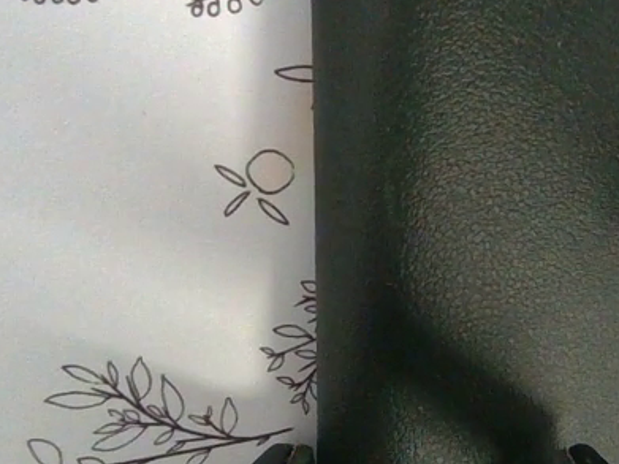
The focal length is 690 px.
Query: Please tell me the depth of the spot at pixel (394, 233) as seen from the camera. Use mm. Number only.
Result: 77
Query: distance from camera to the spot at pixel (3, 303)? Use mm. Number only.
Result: 82
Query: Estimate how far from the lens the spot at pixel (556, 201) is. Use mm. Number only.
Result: 82
